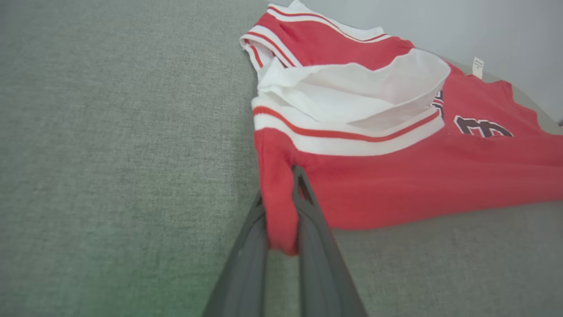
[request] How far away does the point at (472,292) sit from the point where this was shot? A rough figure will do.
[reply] 0.13 m
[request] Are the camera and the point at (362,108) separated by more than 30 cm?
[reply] no
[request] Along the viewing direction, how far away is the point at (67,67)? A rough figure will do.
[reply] 0.12 m
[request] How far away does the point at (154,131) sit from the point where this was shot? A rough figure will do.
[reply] 0.12 m
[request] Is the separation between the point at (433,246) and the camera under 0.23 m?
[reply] yes
